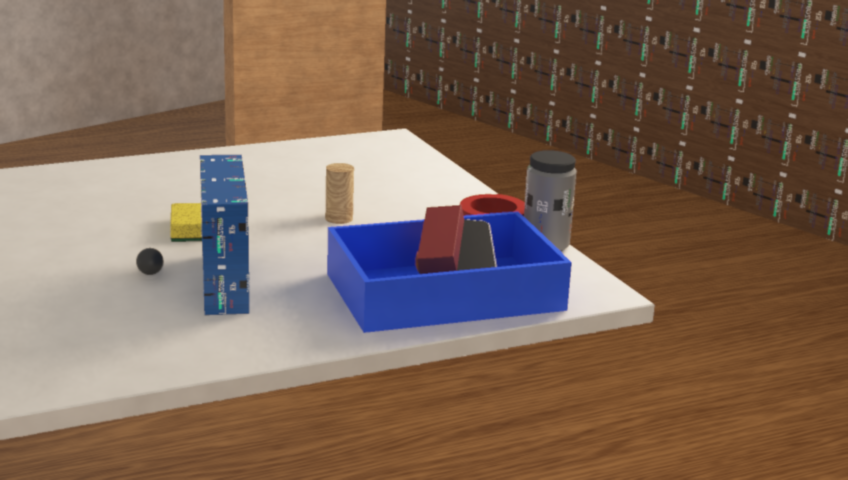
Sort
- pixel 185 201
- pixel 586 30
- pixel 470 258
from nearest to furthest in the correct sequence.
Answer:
pixel 470 258
pixel 185 201
pixel 586 30

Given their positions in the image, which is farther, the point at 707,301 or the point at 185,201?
the point at 707,301

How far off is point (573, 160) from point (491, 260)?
23.6 centimetres

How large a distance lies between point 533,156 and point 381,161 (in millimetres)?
473

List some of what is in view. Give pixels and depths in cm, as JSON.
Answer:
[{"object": "cylinder", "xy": [339, 193], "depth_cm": 206.3}, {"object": "block", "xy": [440, 239], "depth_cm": 179.9}]

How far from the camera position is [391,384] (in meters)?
3.544

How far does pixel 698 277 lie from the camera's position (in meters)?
4.319

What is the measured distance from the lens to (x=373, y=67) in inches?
173.09

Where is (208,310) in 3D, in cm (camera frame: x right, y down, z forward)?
(-29.4, 9.6, 174.9)

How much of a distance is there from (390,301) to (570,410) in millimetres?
1828

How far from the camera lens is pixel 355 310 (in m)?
1.755

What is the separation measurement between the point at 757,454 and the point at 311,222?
5.539ft

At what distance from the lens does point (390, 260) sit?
75.37 inches

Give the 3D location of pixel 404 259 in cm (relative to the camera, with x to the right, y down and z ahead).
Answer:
(-2.9, 2.9, 192.1)

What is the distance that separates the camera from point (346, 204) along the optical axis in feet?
6.806

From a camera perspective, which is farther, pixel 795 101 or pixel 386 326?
pixel 795 101

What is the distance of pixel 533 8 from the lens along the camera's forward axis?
5468mm

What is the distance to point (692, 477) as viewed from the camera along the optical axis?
317.1 centimetres
